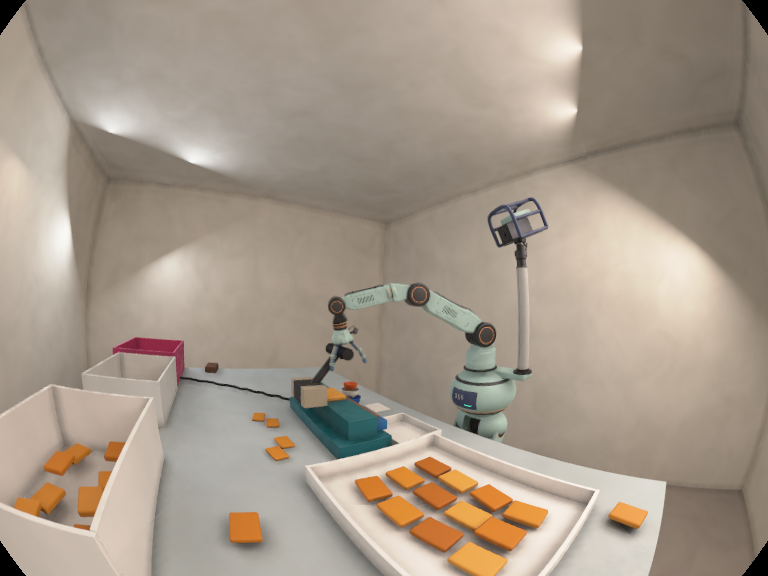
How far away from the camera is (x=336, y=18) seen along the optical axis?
2.728ft

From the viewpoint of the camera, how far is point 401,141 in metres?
1.938

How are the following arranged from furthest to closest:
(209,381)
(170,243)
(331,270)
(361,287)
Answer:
(361,287) → (331,270) → (170,243) → (209,381)

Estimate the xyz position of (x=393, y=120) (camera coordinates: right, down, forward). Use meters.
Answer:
(0.066, -1.159, 1.677)

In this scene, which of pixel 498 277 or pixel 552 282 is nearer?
pixel 552 282

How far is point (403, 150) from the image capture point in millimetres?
2068

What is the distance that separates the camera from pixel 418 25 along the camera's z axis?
2.862 feet

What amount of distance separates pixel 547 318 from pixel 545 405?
732mm

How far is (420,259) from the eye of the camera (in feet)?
11.041

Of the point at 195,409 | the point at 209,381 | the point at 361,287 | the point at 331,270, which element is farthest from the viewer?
the point at 361,287

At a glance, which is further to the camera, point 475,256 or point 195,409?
point 475,256

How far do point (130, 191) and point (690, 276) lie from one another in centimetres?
512.7

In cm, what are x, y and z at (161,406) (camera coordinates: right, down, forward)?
(-88.7, 47.2, 78.1)

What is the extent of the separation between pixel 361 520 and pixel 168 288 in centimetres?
300.6

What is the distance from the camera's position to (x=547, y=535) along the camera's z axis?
0.375 meters

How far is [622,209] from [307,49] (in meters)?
2.310

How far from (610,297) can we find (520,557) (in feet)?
6.236

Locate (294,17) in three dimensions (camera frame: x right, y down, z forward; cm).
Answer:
(-41.4, -125.2, 79.5)

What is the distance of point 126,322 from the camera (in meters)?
2.055

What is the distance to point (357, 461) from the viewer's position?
76.4 centimetres

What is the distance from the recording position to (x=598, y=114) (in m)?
1.185

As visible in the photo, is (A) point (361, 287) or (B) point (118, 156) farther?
(A) point (361, 287)

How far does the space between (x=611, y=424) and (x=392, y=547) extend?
77.83 inches
